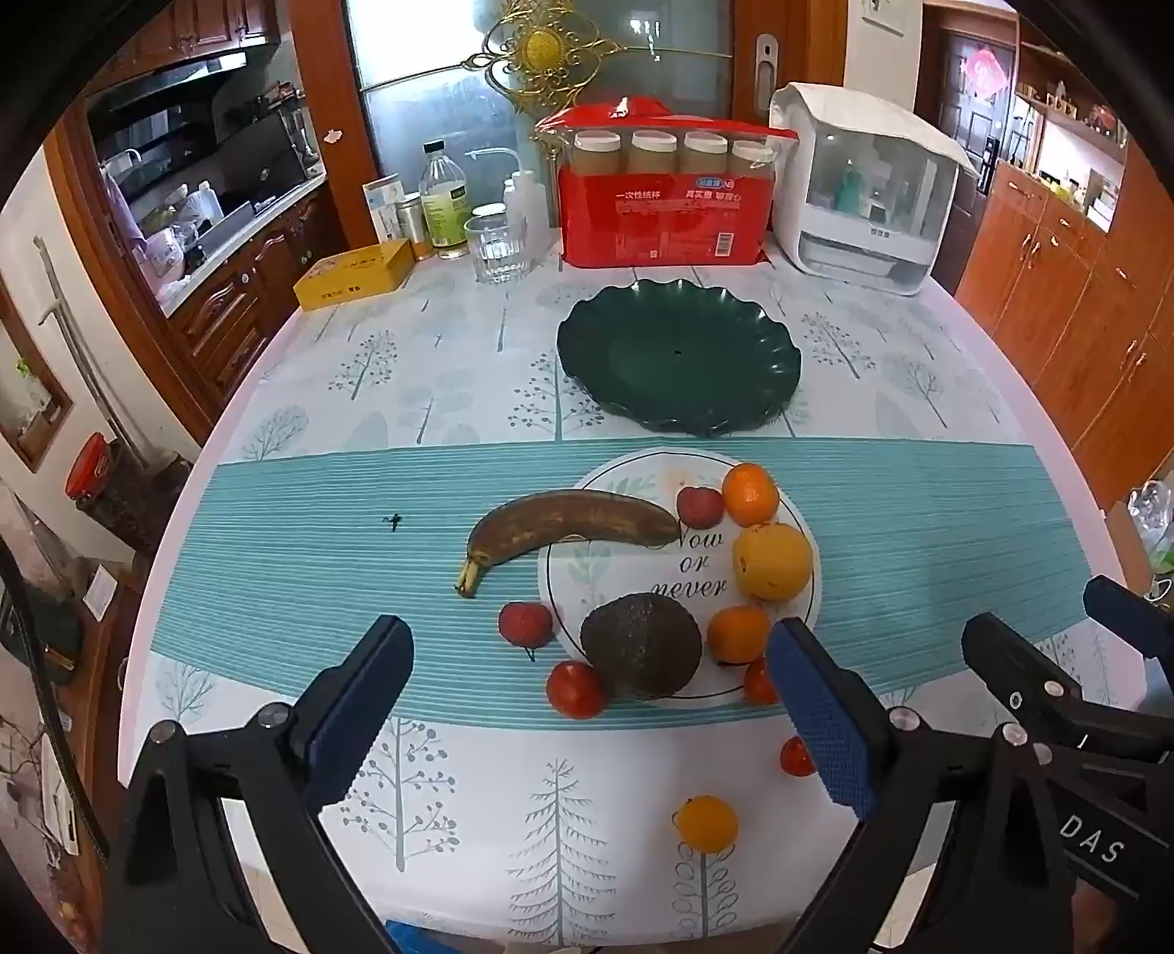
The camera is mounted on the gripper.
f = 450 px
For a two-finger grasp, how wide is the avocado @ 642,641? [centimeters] about 6.0cm
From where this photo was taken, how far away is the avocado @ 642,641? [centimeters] about 23.0cm
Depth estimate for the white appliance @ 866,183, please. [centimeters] about 42.3cm
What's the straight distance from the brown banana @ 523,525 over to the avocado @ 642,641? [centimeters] about 11.5cm
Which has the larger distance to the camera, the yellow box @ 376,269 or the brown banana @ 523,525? the yellow box
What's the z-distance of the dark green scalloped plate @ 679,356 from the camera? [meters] about 0.430m
